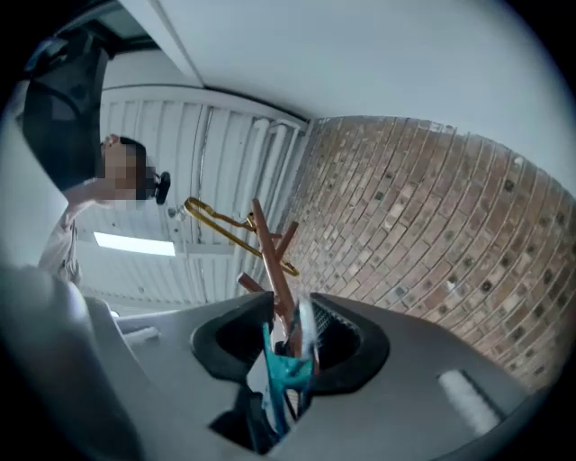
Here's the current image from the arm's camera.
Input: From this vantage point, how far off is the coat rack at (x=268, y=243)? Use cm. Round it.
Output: 31
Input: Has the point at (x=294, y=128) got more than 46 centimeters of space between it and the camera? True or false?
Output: true
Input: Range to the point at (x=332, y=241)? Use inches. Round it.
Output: 32
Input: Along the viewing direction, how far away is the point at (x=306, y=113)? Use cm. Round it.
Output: 99
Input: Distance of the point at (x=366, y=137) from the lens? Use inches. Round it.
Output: 24
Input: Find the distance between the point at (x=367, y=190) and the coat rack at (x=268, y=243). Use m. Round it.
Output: 0.58
